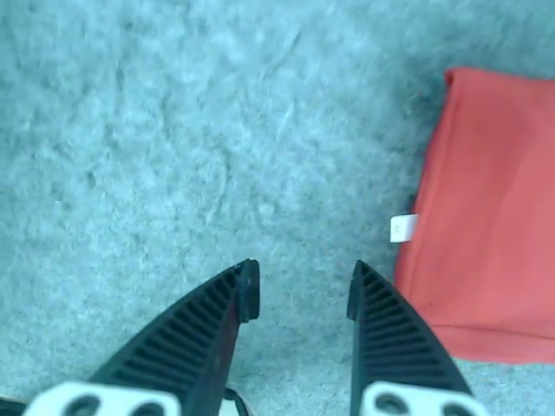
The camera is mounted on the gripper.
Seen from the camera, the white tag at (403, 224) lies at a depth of 22 centimeters.
